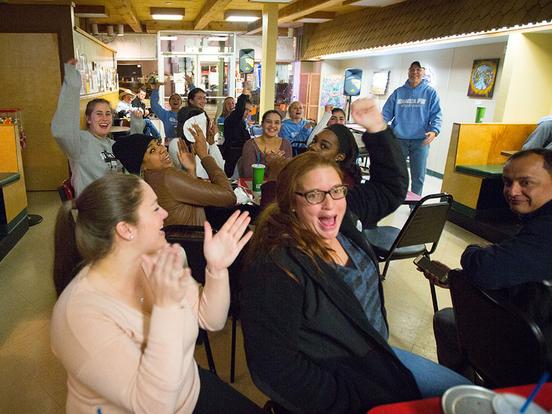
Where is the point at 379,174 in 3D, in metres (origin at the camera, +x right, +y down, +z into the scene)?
(0.49, -0.16, 1.94)

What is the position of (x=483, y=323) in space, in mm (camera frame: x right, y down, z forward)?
(760, 425, 1495)

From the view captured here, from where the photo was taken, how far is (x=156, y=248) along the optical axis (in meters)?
1.24

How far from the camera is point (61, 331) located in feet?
3.25

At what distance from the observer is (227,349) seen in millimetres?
2481

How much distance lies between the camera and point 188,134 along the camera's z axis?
386cm

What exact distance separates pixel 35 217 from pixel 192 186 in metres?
3.46

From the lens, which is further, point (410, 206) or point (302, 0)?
point (302, 0)

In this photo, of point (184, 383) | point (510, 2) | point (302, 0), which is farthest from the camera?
point (302, 0)

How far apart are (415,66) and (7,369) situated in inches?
205

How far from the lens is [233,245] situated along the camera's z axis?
50.7 inches

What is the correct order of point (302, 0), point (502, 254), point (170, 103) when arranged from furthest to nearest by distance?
point (302, 0) → point (170, 103) → point (502, 254)

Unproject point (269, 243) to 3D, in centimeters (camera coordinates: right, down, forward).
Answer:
(-2, 12, 134)

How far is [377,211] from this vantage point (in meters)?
2.00

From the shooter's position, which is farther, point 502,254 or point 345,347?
point 502,254

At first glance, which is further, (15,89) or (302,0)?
(302,0)

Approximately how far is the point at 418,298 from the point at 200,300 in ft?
7.60

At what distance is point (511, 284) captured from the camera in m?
1.54

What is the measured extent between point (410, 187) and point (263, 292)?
4.78 meters

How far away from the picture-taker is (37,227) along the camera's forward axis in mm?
4422

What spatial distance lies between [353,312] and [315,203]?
0.41 m

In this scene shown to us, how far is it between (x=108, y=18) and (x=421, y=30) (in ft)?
25.6

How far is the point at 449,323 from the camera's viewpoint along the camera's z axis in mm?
1955
